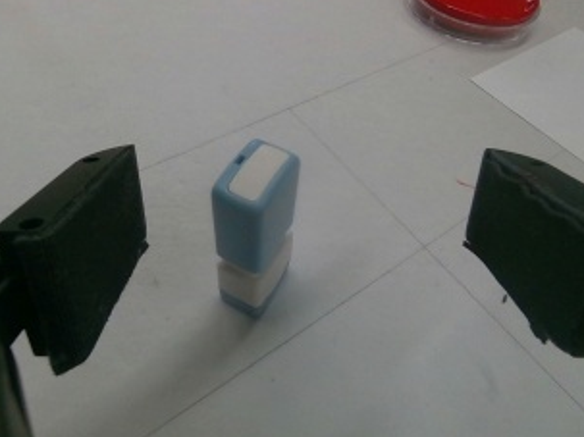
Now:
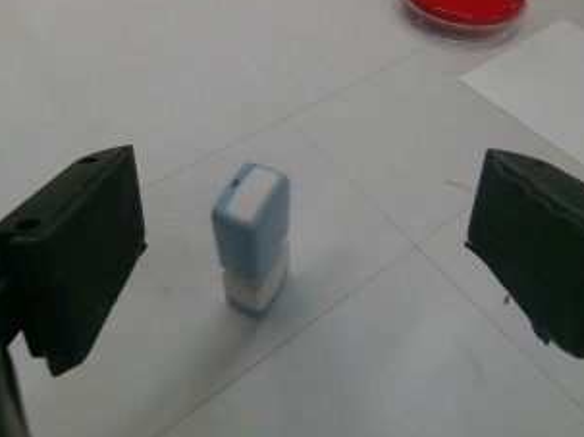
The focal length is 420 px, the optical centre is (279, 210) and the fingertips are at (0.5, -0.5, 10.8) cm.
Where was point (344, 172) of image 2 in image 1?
[350, 166]
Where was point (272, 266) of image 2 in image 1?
[274, 258]
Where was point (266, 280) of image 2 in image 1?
[267, 273]
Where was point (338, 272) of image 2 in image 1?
[341, 271]
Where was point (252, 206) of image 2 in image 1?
[258, 186]
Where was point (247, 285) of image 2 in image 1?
[246, 278]
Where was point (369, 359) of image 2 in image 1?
[372, 365]
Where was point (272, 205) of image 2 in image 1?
[280, 186]
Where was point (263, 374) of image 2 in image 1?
[257, 377]
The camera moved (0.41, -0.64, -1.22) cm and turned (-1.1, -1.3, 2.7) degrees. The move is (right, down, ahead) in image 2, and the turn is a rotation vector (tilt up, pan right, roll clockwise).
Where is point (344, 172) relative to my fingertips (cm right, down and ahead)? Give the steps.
In image 1: (350, 166)
Lens distortion: small
With the camera's turn undone = (350, 166) rotated by (1.1, 1.3, -2.7) degrees = (358, 154)
Parallax in y = 154 - 172 = -18 px
Pixels from centre = 154 - 210 = -56 px
Depth = (focal length * move down - pixels from centre * move ahead) / parallax = (420 * (-0.64) - (-56) * (-1.22)) / (-18) = (-268.8 - 68.32) / (-18) = -337.12 / (-18) = 18.7 cm
Right of the camera = (x - centre x) * depth / focal length = (344 - 279) * 18.7 / 420 = 2.9 cm
Down from the camera = (y - centre y) * depth / focal length = (172 - 210) * 18.7 / 420 = -1.7 cm
Offset = (right, down, depth) - fingertips = (2.9, -1.7, 18.7) - (0.5, -0.5, 10.8) = (2.4, -1.2, 7.9) cm
Is that point where the fingertips would close? no
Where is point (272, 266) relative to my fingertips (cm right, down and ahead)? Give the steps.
In image 1: (274, 258)
Lens distortion: small
With the camera's turn undone = (274, 258) rotated by (1.1, 1.3, -2.7) degrees = (286, 250)
Parallax in y = 250 - 266 = -16 px
Pixels from centre = 250 - 210 = 40 px
Depth = (focal length * move down - pixels from centre * move ahead) / parallax = (420 * (-0.64) - 40 * (-1.22)) / (-16) = (-268.8 - (-48.8)) / (-16) = -220 / (-16) = 13.8 cm
Right of the camera = (x - centre x) * depth / focal length = (272 - 279) * 13.8 / 420 = -0.2 cm
Down from the camera = (y - centre y) * depth / focal length = (266 - 210) * 13.8 / 420 = 1.8 cm
Offset = (right, down, depth) - fingertips = (-0.2, 1.8, 13.8) - (0.5, -0.5, 10.8) = (-0.7, 2.3, 3.0) cm
Is that point where the fingertips would close? no
